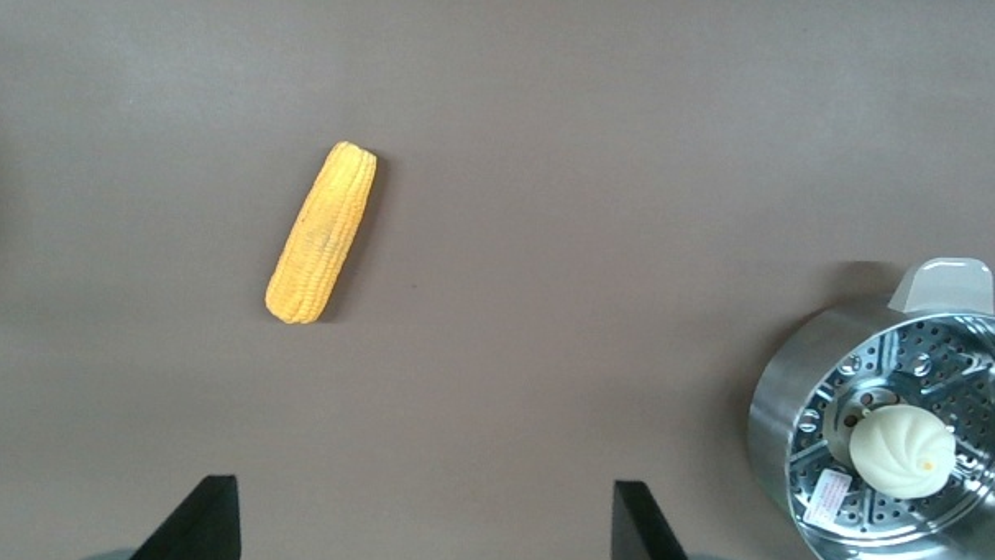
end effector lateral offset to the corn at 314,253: left by 11 centimeters
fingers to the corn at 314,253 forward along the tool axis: 35 centimeters
